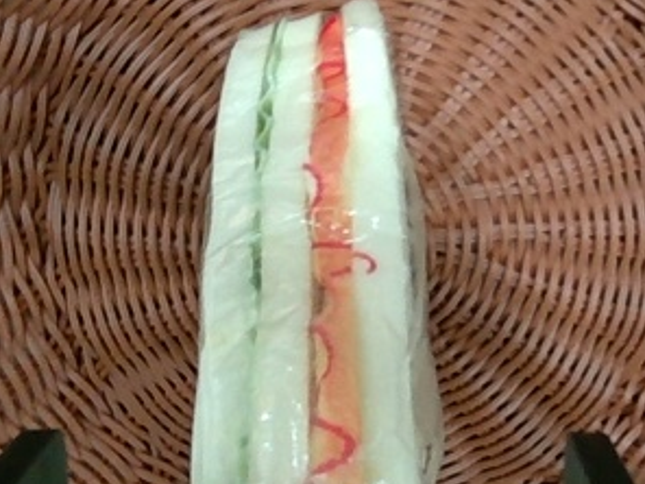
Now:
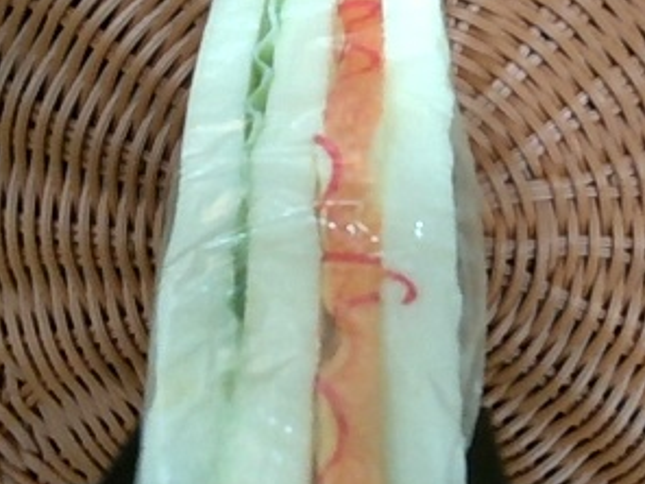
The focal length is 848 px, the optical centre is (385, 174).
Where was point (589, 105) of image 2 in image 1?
[509, 126]
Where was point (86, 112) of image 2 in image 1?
[135, 151]
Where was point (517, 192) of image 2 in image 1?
[460, 194]
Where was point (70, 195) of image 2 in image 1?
[126, 214]
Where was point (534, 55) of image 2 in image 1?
[466, 91]
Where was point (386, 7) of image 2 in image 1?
[350, 69]
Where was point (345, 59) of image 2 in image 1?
[322, 108]
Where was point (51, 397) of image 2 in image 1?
[118, 370]
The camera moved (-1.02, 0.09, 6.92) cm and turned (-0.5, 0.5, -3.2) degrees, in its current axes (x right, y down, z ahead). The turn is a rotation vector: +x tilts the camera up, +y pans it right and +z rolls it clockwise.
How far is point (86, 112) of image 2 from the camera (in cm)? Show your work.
Same point in image 1: (135, 151)
Lens distortion: small
With the camera's turn undone = (135, 151) rotated by (0.5, -0.5, 3.2) degrees = (129, 129)
Parallax in x = 129 - 86 = 43 px
Pixels from centre = 129 - 385 = -256 px
Depth = (focal length × move right - pixels from centre × move ahead) / parallax = (848 × (-1.02) - (-256) × 6.92) / 43 = (-864.96 - (-1771.52)) / 43 = 906.56 / 43 = 21.1 cm
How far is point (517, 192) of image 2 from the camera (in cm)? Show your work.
Same point in image 1: (460, 194)
Lens distortion: small
With the camera's turn undone = (460, 194) rotated by (0.5, -0.5, 3.2) degrees = (452, 191)
Parallax in x = 452 - 517 = -65 px
Pixels from centre = 452 - 385 = 67 px
Depth = (focal length × move right - pixels from centre × move ahead) / parallax = (848 × (-1.02) - 67 × 6.92) / (-65) = (-864.96 - 463.64) / (-65) = -1328.6 / (-65) = 20.4 cm
